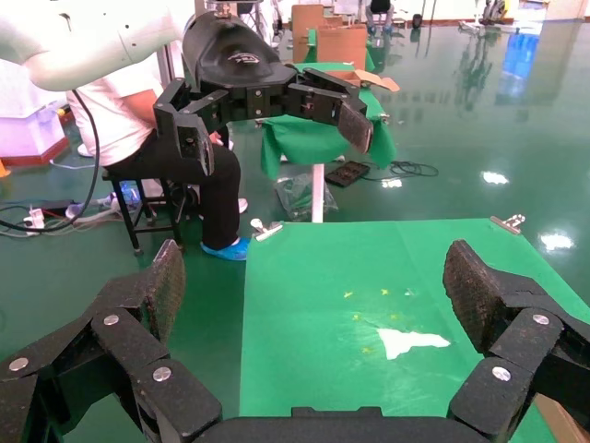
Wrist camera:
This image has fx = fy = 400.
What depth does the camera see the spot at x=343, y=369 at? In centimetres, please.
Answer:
72.4
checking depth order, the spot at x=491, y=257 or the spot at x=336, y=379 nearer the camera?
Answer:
spot at x=336, y=379
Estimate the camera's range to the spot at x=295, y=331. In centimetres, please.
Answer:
80.6
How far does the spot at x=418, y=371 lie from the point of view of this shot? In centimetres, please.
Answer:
71.4
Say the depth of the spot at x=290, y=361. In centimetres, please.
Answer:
74.4
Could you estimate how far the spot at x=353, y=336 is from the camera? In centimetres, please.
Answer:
79.3
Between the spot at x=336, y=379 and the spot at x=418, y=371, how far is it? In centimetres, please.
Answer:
14.9
